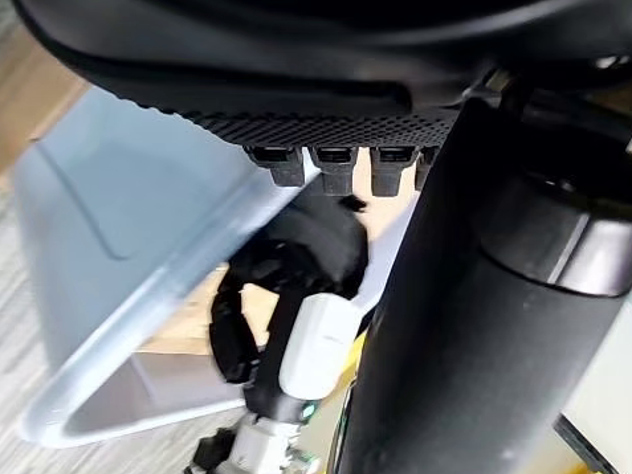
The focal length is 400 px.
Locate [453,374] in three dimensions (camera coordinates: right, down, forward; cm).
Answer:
(2.1, 2.1, 6.0)

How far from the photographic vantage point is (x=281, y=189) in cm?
28.2

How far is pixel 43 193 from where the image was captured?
0.450 meters

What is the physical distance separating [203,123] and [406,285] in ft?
0.181

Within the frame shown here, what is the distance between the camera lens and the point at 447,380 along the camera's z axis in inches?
2.41

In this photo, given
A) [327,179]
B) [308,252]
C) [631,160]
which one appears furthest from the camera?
[308,252]

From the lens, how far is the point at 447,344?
5.9cm

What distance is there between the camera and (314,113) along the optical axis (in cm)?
6.8

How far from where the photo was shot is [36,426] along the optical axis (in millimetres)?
334

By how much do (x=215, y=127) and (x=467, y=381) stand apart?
71 millimetres

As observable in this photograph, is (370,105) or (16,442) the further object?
(16,442)

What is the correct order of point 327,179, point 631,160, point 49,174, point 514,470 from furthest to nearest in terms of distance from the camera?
point 49,174
point 327,179
point 514,470
point 631,160

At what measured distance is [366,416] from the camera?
7.6 cm

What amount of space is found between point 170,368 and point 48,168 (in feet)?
0.822

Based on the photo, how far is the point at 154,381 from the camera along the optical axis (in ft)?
1.503

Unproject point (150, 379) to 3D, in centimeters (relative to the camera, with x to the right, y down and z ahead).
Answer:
(-17.2, 15.1, 45.7)

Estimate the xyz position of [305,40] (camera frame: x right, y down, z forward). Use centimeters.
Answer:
(-0.1, -2.5, 5.1)

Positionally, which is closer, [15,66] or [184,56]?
[184,56]

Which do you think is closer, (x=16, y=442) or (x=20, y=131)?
(x=20, y=131)

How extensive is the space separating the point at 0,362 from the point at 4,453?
41.7 cm

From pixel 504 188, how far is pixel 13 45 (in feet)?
2.060

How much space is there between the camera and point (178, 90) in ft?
0.212

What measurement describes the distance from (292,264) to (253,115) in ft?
0.749
